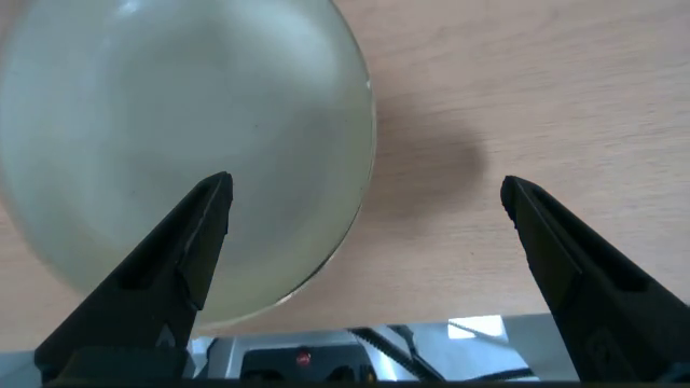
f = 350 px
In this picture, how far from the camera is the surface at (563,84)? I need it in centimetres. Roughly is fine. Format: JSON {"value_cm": 14}
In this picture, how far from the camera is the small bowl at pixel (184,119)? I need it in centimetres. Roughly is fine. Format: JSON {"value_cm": 15}
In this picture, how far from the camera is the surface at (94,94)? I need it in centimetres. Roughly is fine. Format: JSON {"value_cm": 15}
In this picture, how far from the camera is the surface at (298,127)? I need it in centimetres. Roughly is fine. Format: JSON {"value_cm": 15}
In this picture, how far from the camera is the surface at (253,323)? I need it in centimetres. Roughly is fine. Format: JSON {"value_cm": 15}
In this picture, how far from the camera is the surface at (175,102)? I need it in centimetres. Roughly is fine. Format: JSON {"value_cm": 15}
